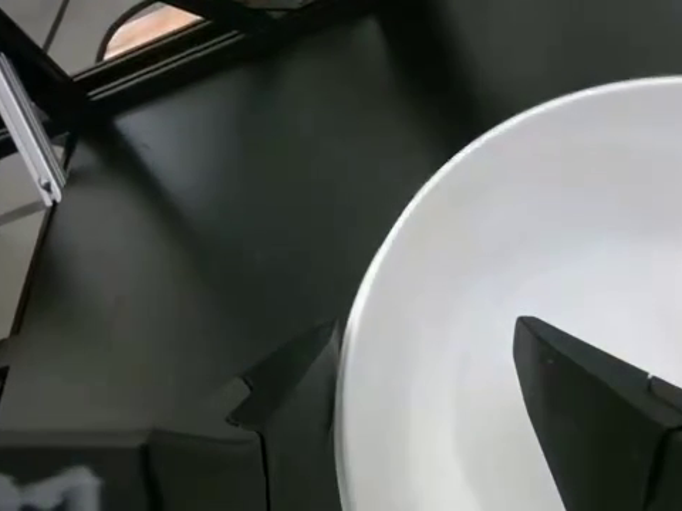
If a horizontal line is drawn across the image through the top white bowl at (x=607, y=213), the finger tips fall below it.
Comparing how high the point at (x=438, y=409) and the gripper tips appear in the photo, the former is lower.
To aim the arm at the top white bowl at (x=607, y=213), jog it 55 mm to the right and 21 mm up.
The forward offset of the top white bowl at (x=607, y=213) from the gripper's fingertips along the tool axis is 34 mm.
